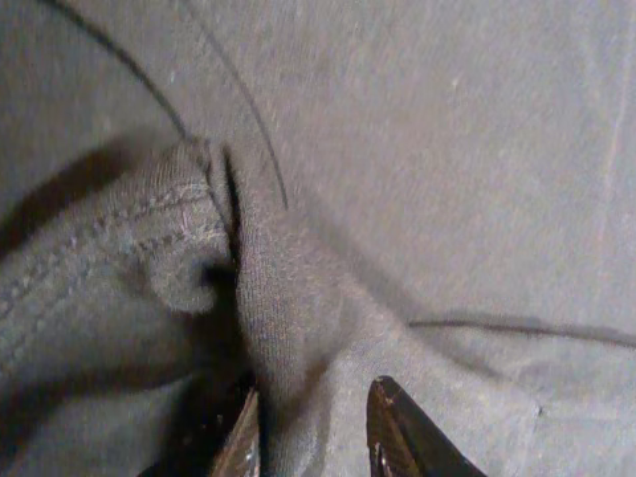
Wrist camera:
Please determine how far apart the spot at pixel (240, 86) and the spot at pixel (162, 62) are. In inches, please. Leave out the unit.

0.8

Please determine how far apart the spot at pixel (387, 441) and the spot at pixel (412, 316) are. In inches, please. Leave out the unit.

3.5

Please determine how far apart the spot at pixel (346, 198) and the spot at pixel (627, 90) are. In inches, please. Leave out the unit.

6.9

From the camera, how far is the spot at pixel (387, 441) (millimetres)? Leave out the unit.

76

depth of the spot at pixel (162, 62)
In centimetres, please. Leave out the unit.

10.0

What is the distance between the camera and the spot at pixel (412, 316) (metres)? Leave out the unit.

0.160

